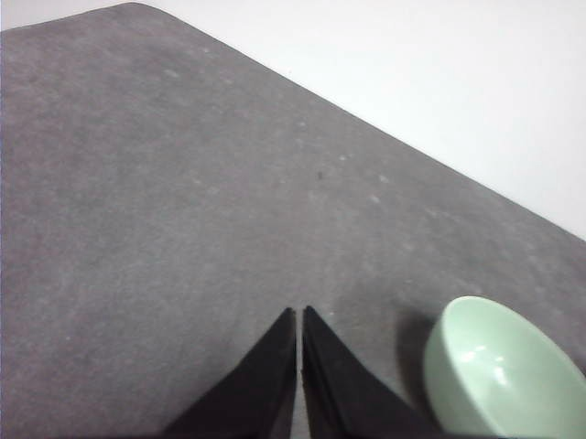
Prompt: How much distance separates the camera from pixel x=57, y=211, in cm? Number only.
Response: 26.6

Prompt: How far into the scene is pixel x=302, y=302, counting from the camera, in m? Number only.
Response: 0.310

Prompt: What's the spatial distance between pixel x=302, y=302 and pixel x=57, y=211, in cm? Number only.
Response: 17.6

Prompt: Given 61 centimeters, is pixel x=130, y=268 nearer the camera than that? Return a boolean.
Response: True

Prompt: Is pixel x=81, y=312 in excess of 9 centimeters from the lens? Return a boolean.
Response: True

